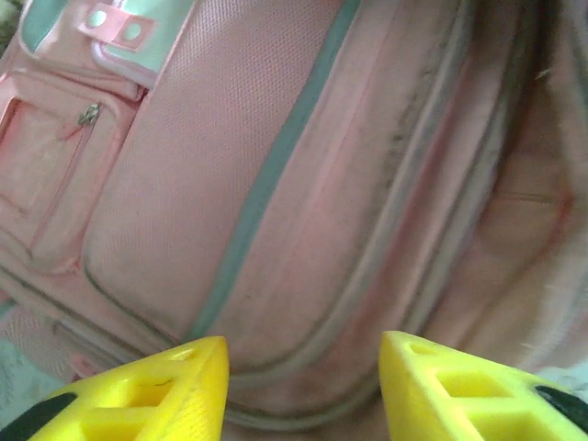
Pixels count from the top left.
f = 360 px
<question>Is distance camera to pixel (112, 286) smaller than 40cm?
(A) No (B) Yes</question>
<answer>(B) Yes</answer>
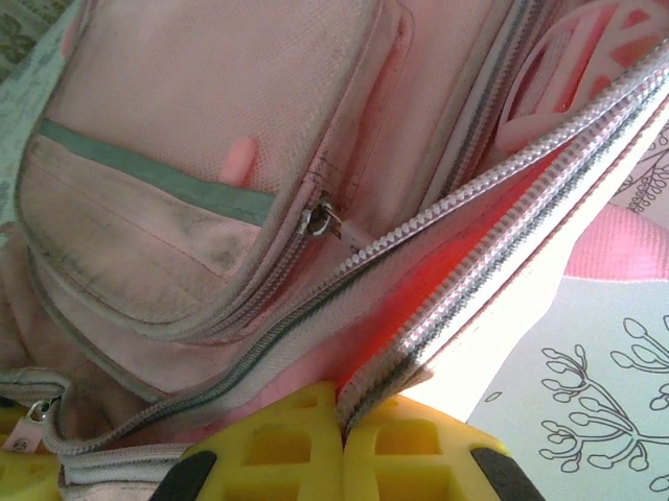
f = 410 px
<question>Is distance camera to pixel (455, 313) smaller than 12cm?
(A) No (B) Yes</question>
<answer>(B) Yes</answer>
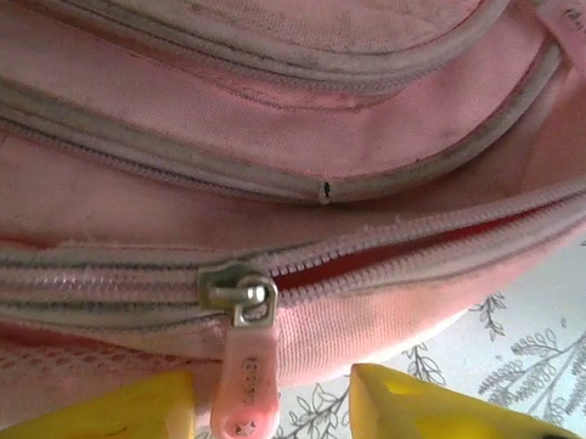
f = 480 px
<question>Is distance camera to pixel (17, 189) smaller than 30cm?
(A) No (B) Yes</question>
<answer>(B) Yes</answer>
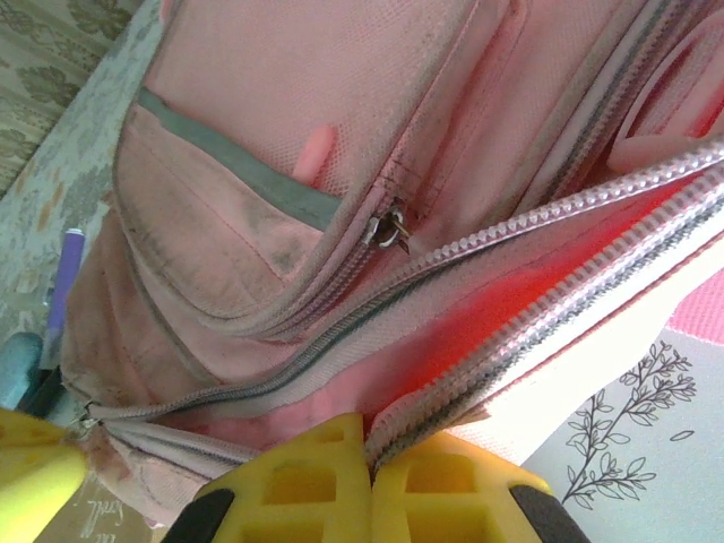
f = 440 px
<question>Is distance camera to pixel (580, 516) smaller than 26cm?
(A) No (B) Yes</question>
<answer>(B) Yes</answer>
